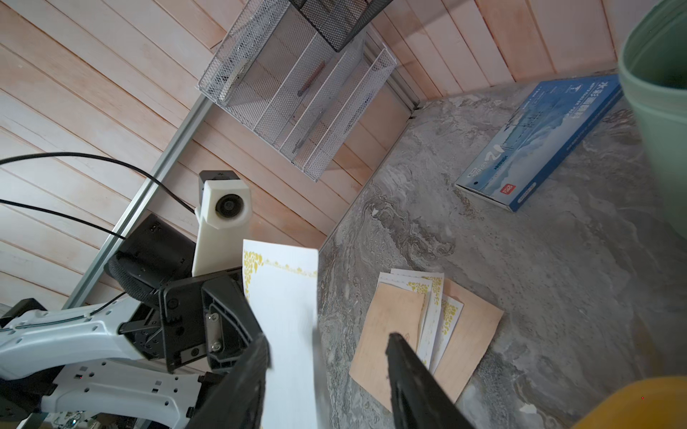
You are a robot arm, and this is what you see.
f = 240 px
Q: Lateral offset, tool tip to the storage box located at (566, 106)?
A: 30.3 cm to the right to line up with the storage box located at (566, 106).
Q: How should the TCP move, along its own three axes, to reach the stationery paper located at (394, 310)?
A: In the end effector's own frame, reaching the stationery paper located at (394, 310) takes a move of 9.7 cm to the right, 20.2 cm down and 20.3 cm forward.
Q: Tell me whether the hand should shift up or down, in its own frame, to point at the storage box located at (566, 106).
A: In the gripper frame, pointing straight at the storage box located at (566, 106) requires the gripper to move up.
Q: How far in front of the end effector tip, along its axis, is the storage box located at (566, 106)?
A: Close to 27.3 cm.
